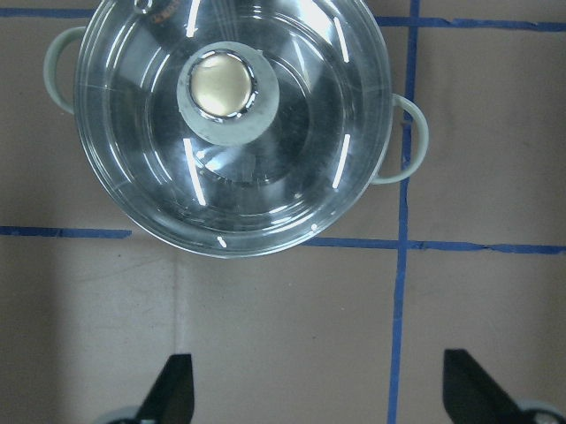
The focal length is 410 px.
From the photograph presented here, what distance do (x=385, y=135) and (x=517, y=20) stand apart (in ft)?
0.834

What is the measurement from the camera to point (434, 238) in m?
0.455

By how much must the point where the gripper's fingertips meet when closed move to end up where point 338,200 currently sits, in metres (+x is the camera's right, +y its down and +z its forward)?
(0.029, -0.067, 0.165)

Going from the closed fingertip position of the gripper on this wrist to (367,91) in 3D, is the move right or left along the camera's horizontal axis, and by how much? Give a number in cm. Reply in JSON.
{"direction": "right", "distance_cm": 5.2}

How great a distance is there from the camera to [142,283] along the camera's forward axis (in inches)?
18.37

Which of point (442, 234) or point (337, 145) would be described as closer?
point (337, 145)

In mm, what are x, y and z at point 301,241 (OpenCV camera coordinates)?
(10, 26, 326)

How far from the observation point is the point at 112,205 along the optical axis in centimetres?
46.0

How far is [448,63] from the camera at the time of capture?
43.9cm

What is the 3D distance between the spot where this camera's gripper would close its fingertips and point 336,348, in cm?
32.6

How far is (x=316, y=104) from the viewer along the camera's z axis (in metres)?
0.374

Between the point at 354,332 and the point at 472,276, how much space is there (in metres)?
0.147

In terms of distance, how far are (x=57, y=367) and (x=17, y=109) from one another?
0.984 ft

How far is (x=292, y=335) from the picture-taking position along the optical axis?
0.467 metres

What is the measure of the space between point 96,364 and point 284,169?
1.059 feet

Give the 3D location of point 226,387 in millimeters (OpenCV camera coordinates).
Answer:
(-71, 207, 474)

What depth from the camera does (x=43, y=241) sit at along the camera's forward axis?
1.526 ft

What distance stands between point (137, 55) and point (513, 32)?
384 mm

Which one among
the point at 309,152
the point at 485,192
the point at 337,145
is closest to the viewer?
the point at 337,145

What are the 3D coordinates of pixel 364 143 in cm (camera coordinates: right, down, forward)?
(6.1, -5.2, 32.5)

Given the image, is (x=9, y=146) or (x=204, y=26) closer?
(x=204, y=26)

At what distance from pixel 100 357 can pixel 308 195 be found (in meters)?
0.324

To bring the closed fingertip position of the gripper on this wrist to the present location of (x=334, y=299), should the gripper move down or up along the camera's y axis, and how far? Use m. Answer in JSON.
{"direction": "down", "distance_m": 0.043}

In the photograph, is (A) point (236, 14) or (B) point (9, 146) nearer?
(A) point (236, 14)

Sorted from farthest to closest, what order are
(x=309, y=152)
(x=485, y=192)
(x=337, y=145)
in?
1. (x=485, y=192)
2. (x=309, y=152)
3. (x=337, y=145)

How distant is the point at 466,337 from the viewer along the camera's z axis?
463 millimetres

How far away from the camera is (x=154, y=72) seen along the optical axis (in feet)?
1.152
